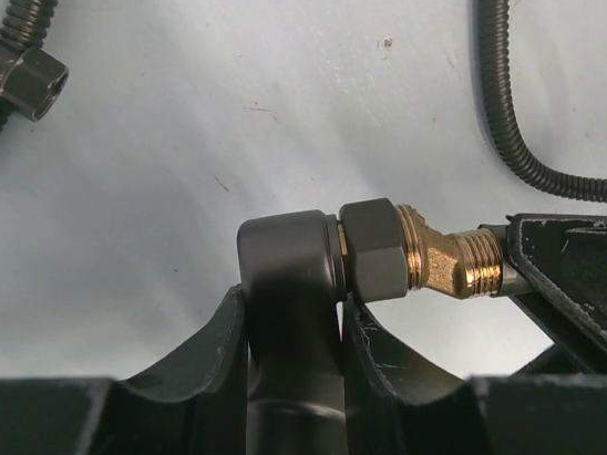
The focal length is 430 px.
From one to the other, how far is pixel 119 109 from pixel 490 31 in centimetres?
18.1

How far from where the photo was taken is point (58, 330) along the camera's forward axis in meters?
0.206

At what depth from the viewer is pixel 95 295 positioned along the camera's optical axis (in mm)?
206

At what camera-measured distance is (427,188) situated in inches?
9.52

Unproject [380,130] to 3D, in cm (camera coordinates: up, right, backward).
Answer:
(5.0, 4.0, -22.3)

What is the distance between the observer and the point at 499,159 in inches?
9.84

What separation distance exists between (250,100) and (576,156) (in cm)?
20.3

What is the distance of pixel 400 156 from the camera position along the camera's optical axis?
23.1 cm

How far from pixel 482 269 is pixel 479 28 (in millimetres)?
157

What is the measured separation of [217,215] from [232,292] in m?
0.083

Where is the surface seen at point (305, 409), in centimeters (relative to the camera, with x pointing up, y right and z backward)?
(-5.2, 0.0, -12.2)

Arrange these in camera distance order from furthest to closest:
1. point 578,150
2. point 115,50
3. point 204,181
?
point 578,150
point 204,181
point 115,50

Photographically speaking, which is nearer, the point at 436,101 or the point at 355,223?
the point at 355,223

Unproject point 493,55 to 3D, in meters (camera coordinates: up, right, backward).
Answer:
(0.087, 0.097, -0.220)

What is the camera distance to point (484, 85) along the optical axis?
229 mm

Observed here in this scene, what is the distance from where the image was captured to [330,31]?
7.93 inches

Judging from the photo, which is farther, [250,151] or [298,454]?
[250,151]

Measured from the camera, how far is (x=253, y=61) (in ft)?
0.642

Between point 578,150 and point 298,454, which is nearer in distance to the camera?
point 298,454

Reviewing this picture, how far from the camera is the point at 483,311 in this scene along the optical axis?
0.927 ft

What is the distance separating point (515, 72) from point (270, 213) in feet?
0.503

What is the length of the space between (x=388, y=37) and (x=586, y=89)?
0.131 metres

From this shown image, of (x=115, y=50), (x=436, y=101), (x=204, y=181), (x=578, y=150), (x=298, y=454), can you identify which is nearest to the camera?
(x=298, y=454)
